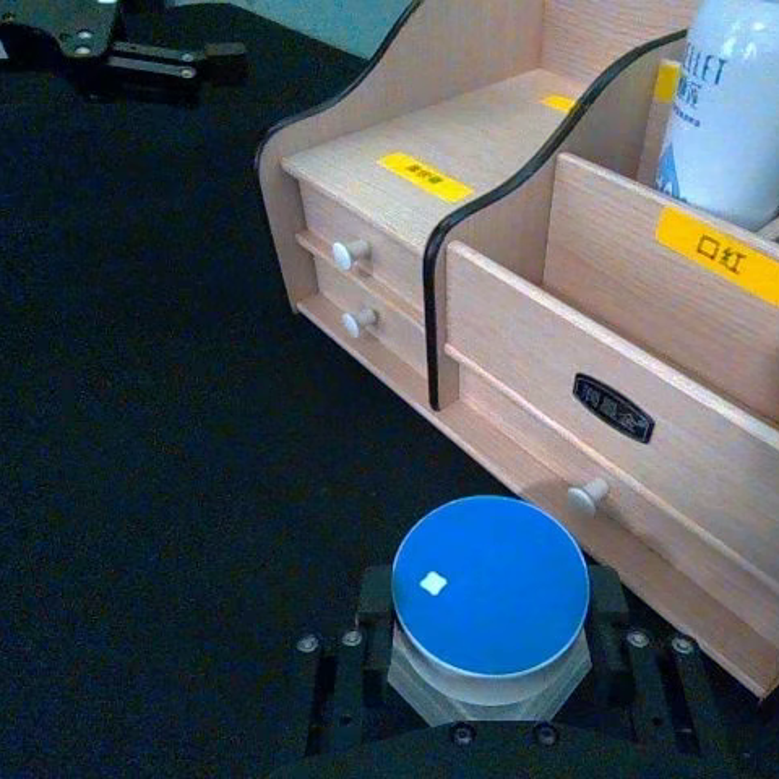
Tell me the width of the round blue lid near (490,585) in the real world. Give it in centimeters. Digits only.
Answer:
4.7
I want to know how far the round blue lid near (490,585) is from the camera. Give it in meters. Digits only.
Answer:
0.153
